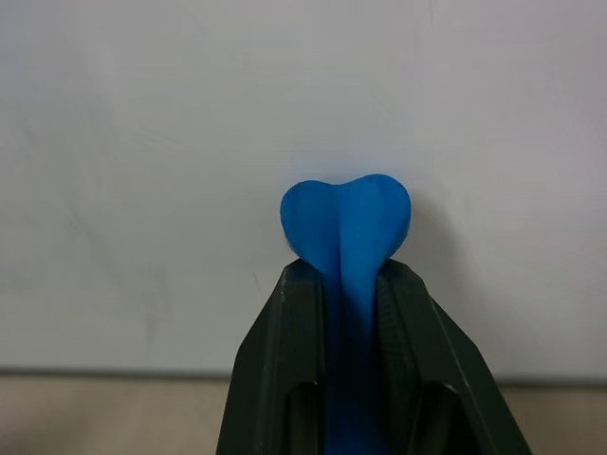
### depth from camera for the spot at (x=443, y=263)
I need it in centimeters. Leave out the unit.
11.8

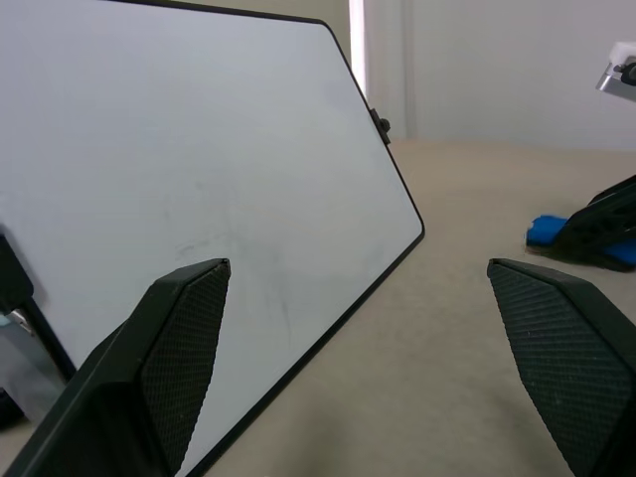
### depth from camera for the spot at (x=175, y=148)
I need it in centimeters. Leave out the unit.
17.9

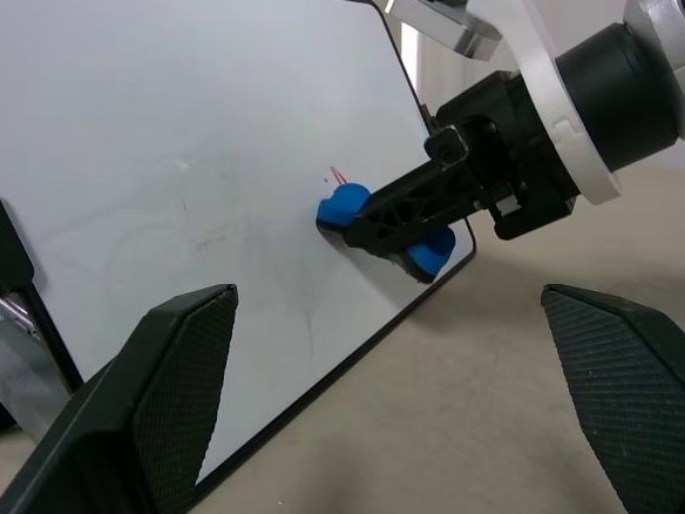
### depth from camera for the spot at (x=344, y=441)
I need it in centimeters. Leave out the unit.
18.1

